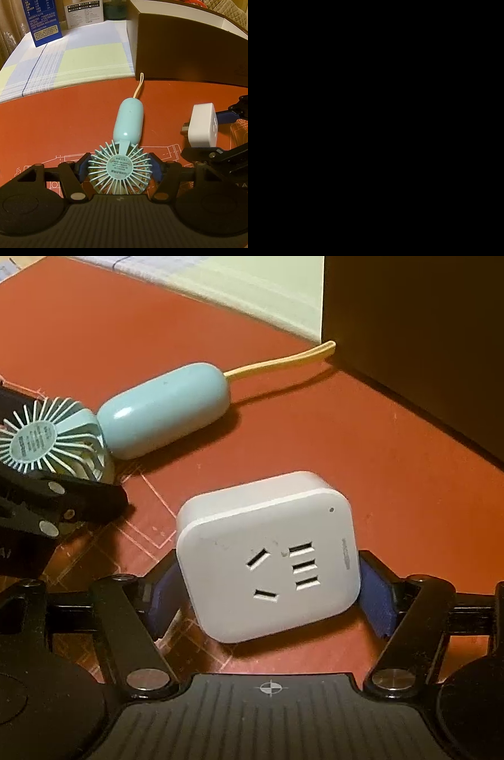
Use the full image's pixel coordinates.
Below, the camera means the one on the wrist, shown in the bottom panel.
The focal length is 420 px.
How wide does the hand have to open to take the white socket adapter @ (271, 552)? about 5.0cm
